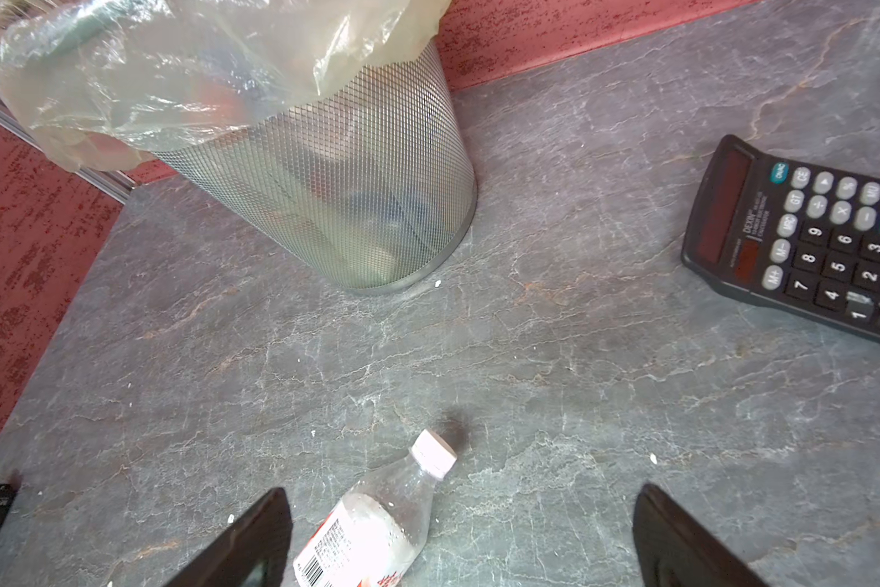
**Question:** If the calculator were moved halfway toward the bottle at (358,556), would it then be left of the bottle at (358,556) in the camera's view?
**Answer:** no

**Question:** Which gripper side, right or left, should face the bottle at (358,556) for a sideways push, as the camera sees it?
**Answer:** left

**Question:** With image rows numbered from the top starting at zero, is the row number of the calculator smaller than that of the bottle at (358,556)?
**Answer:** yes

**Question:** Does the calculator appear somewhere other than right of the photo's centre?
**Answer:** no

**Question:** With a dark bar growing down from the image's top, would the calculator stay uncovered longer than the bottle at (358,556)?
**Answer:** no

